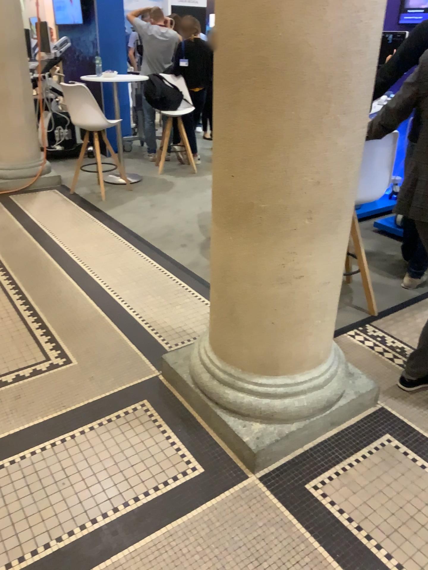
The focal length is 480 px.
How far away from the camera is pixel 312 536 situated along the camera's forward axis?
1.57 meters

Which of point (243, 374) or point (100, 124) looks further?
point (100, 124)

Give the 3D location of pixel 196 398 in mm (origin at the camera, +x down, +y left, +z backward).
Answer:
(497, 81, -2057)

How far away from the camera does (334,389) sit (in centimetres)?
198

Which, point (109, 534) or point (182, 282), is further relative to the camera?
point (182, 282)

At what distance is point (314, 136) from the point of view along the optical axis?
1.47 metres

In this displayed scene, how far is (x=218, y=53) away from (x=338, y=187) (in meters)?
0.57

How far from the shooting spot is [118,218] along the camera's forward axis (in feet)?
14.2

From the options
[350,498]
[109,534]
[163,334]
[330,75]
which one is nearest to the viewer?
[330,75]

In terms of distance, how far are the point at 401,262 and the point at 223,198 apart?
2.11 m

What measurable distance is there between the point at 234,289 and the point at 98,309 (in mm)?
1322

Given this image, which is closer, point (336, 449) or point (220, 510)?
point (220, 510)

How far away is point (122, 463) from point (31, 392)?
0.63 meters

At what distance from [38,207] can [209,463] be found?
353 cm

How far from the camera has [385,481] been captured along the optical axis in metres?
1.78

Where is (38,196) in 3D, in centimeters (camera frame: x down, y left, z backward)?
(-90, 182, -491)

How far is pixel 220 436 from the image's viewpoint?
194 cm

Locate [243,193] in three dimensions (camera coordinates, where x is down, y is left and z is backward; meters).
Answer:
(-0.30, -0.09, -1.61)

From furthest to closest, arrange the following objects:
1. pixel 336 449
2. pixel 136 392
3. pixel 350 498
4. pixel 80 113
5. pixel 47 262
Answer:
pixel 80 113, pixel 47 262, pixel 136 392, pixel 336 449, pixel 350 498

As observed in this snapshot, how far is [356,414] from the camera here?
2.09 m

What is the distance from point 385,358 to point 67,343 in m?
1.67

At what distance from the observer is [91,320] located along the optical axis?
2.74 meters

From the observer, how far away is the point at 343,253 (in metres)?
1.74
